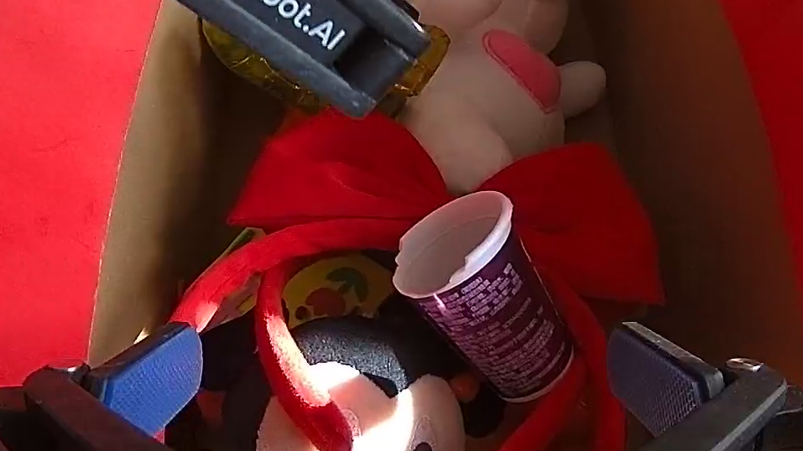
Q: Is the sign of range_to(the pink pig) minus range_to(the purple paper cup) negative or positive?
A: positive
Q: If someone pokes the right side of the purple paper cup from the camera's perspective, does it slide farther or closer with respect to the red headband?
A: closer
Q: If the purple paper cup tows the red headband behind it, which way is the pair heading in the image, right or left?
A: right
